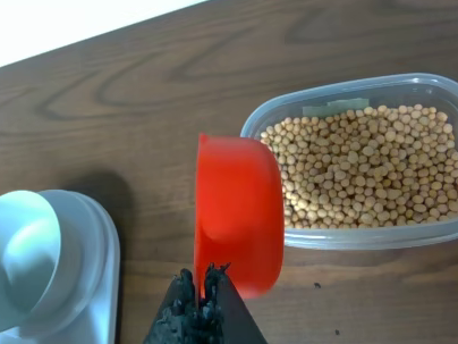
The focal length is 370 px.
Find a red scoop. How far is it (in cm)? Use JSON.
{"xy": [240, 211], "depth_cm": 11.1}
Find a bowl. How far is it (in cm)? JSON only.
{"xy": [429, 90], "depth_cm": 25.5}
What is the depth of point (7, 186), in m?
0.462
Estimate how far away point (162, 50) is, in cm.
45.5
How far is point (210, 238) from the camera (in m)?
0.109
